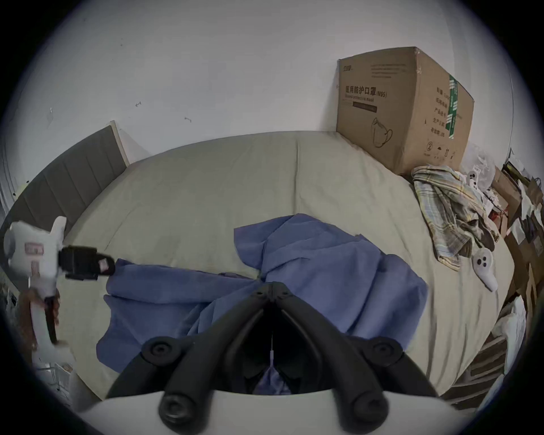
What distance is the surface at (x=340, y=89) from the camera at? Measure in centimeters.
69.3 cm

Not the pixel distance, the real one: how far is the surface at (x=340, y=89) from the surface at (x=172, y=251)? Measure in centimeters.
110.4 cm

In this image, is the surface at (x=333, y=179) over 100 cm away from the camera? Reply YES or NO.
NO

Is the distance from the camera to the surface at (x=148, y=256) smaller than the distance from the camera to the surface at (x=341, y=88)? Reply YES or NO.
YES

Could you estimate how far the surface at (x=172, y=251) is from the camera? Measure in centimeters.
26.5 cm

For this image, determine the depth of the surface at (x=272, y=134). Measure in centimeters.
82.9 cm

distance from camera to the surface at (x=395, y=127)? Measure in centimeters.
40.7 cm

Now find how far the surface at (x=272, y=134) is from the surface at (x=395, y=127). Measure in centimeters.
62.9 cm

